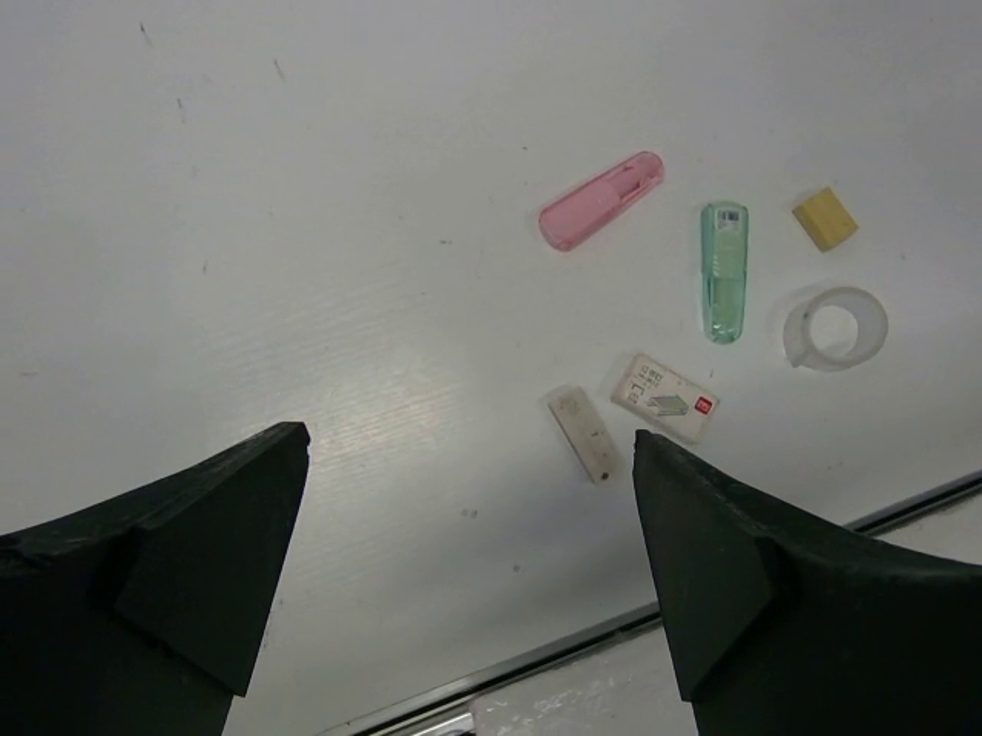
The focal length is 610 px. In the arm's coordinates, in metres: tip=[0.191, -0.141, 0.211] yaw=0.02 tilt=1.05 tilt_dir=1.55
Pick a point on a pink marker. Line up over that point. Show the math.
Pink marker: at (588, 207)
Where the gripper would land: (458, 459)
Gap right in the image ≈ 0.074 m
Gap up in the image ≈ 0.147 m
Image right, in the arm's axes = (cos(yaw), sin(yaw)) = (cos(0.02), sin(0.02)) = (1.000, 0.020)
Image up, in the arm's axes = (-sin(yaw), cos(yaw)) = (-0.020, 1.000)
Move = gap right · image right + gap up · image up = 0.074 · (1.000, 0.020) + 0.147 · (-0.020, 1.000) = (0.071, 0.148) m
New position = tip + move = (0.191, -0.141) + (0.071, 0.148) = (0.262, 0.007) m
Distance to move = √(0.071² + 0.148²) = 0.164 m
Already lined up (within 0.02 m)? 0.164 ≥ 0.02, so no
